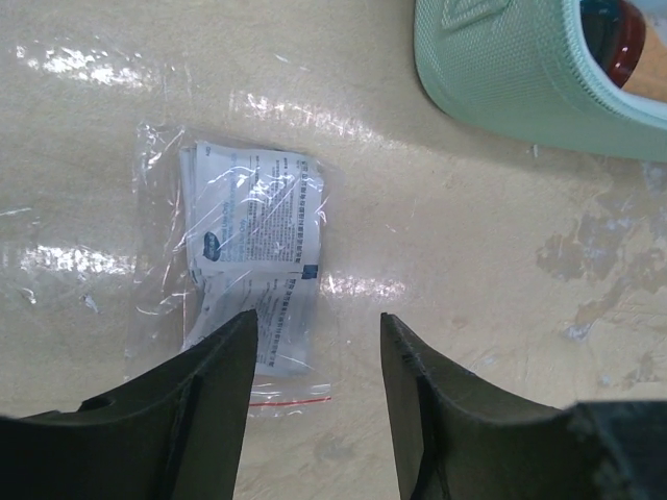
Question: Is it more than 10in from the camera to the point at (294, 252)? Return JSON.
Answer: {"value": false}

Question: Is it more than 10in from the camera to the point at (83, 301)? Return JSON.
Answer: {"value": false}

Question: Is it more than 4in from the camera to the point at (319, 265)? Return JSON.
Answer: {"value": true}

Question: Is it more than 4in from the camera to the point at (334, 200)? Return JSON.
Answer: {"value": true}

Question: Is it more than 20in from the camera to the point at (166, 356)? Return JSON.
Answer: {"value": false}

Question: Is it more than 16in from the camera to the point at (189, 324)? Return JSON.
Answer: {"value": false}

